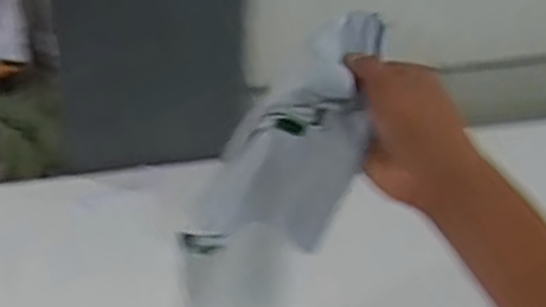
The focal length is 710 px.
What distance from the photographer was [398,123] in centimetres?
46.1

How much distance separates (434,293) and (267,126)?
0.394m

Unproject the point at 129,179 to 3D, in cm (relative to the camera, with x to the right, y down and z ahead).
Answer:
(-24.9, 4.5, 121.8)

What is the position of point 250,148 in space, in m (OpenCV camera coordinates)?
(-0.016, -0.003, 0.509)

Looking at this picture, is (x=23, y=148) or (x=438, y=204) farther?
(x=23, y=148)

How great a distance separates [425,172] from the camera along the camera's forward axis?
44.4cm

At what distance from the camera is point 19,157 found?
1.351 metres

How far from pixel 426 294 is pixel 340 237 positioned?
4.53 inches

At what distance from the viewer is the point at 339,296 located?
0.823 metres

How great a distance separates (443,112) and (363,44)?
102 mm

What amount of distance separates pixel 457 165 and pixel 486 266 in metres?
0.062

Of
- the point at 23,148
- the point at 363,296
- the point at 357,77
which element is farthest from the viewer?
the point at 23,148

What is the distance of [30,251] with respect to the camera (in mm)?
1101

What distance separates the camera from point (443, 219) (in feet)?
1.454

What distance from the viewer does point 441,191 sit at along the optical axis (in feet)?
1.435

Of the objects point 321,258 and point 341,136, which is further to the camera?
point 321,258

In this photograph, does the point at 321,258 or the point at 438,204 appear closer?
the point at 438,204

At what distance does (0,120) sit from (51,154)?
0.137 metres

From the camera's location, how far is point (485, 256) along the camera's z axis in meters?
0.425

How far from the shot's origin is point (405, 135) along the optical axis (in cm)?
45.5

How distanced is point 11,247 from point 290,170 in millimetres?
757

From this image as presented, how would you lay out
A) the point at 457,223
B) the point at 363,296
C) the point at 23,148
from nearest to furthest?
the point at 457,223 → the point at 363,296 → the point at 23,148

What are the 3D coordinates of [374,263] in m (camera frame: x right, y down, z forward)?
(0.117, 0.127, 0.819)
